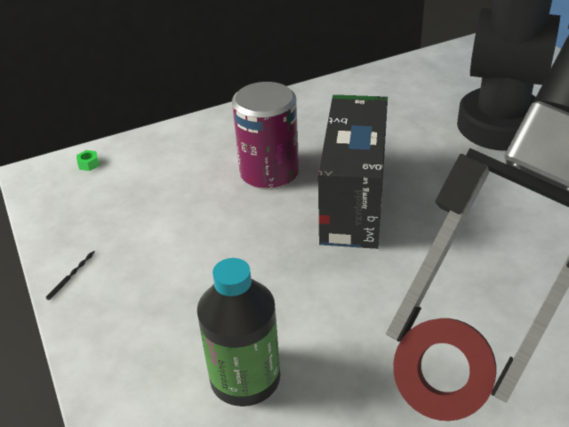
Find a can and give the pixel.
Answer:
[266,134]

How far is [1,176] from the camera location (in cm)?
89.8

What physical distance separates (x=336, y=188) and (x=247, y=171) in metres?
0.159

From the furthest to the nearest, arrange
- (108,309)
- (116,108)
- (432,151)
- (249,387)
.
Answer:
(116,108), (432,151), (108,309), (249,387)

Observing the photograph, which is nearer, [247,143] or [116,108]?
[247,143]

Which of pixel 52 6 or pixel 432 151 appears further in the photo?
pixel 52 6

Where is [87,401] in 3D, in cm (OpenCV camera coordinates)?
(-17.7, 16.9, 63.1)

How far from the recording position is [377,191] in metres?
0.714

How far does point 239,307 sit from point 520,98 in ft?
1.635

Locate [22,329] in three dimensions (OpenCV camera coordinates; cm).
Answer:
(-61.5, 27.3, 165.4)

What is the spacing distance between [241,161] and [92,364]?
0.301 m

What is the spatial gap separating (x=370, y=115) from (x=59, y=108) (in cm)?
64.2

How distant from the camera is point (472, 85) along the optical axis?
101.7 cm

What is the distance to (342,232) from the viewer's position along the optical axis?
0.757 meters

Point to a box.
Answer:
(352, 172)

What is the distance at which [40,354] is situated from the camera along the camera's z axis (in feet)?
5.234

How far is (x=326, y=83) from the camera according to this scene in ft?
3.414

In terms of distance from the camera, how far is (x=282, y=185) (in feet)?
2.787

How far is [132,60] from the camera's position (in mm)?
1214
